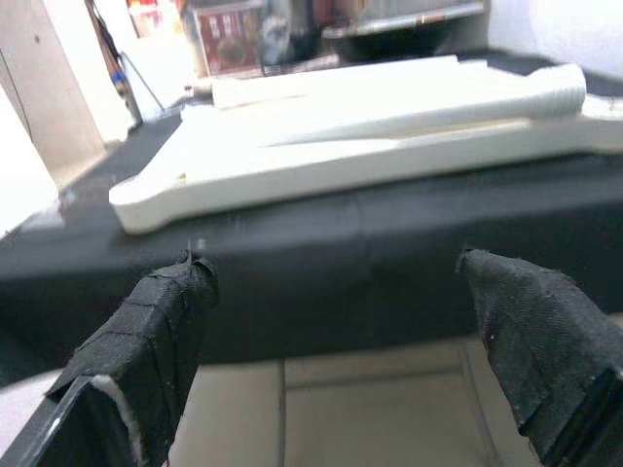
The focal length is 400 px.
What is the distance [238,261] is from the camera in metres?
0.296

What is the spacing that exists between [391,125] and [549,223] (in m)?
0.162

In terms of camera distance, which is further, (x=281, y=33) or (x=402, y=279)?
(x=281, y=33)

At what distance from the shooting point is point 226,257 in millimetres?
299

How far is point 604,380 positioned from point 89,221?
0.430 m

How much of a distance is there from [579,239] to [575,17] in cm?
64.4

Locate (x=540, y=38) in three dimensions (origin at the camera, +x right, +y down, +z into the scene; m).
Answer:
(0.457, -0.397, 0.800)

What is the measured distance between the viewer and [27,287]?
30.6cm

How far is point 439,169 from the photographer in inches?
14.47

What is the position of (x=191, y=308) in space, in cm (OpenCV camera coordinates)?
(-2.7, 1.7, 8.6)

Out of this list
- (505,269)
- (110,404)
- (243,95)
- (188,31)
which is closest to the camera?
(110,404)

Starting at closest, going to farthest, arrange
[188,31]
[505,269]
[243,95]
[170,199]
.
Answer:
[505,269], [170,199], [243,95], [188,31]

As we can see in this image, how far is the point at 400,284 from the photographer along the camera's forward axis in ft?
0.957

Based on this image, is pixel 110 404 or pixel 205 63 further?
pixel 205 63

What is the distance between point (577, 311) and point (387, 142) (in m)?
0.316

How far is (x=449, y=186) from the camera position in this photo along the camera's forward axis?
0.347 m

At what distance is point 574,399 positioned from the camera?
0.064m

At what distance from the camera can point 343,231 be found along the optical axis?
0.304 m

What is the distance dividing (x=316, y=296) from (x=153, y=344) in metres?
0.230

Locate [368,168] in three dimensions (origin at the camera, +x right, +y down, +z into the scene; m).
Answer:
(0.047, -0.059, 0.361)

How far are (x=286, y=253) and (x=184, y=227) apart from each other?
112 mm

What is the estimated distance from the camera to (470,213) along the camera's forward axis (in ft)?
0.987
